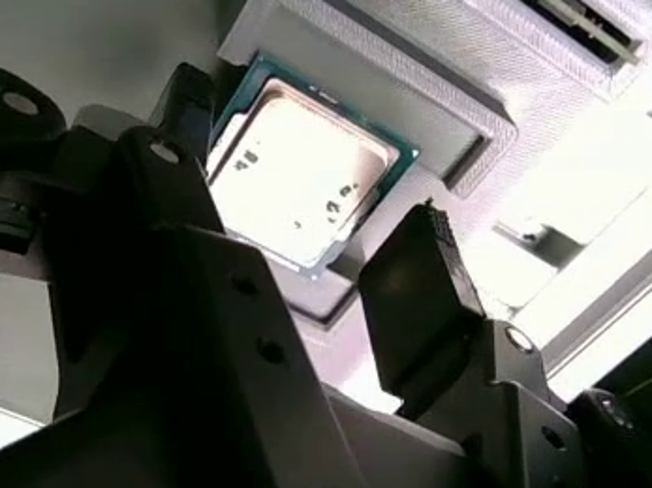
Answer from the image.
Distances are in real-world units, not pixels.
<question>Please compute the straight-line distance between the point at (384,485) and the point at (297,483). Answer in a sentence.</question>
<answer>Measured point to point, the point at (384,485) and the point at (297,483) are 2.0 cm apart.</answer>
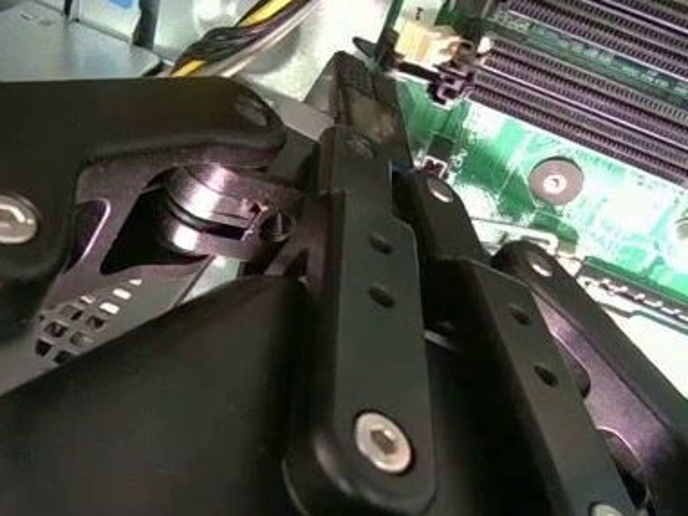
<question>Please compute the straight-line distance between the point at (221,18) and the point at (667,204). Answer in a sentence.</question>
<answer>Measured point to point, the point at (221,18) and the point at (667,204) are 11.5 cm apart.</answer>
